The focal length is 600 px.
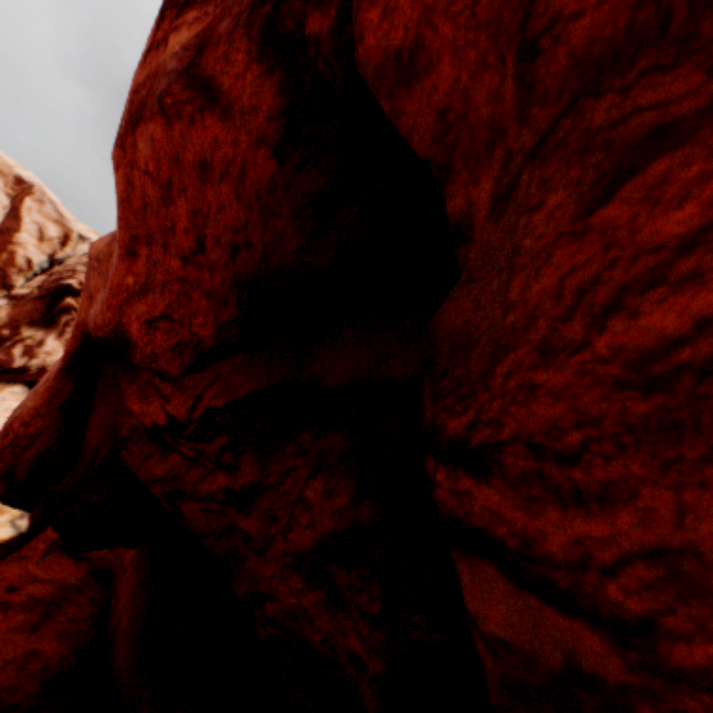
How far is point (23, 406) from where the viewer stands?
942 centimetres

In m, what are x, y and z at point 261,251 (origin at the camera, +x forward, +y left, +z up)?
(4.86, 0.78, 0.80)

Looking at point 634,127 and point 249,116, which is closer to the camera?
point 634,127

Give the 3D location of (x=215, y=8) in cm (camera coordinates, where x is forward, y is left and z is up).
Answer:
(490, 112, 265)

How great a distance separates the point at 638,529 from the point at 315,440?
12.2 ft

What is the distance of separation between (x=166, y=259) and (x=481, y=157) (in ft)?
12.5

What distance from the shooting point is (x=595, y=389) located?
2.15 metres

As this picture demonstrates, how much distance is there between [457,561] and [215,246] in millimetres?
3459

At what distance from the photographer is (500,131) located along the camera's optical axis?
297 cm

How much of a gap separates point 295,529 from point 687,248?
13.9ft

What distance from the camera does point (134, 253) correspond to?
652 centimetres

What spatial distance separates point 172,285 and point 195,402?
4.80 feet

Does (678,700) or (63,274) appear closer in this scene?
(678,700)

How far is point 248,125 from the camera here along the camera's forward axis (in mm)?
4371

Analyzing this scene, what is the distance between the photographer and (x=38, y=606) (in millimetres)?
14688

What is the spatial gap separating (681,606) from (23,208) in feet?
128

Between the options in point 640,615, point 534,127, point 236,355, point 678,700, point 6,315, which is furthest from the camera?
point 6,315

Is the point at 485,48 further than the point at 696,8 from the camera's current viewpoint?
Yes

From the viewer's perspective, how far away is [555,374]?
2.26 metres

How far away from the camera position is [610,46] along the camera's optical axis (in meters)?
2.43

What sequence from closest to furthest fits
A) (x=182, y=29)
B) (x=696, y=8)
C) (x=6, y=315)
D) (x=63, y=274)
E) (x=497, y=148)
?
(x=696, y=8) < (x=497, y=148) < (x=182, y=29) < (x=6, y=315) < (x=63, y=274)

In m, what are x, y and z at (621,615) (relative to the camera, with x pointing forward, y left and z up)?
(2.07, -0.89, -0.90)

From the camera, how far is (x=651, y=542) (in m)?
2.02
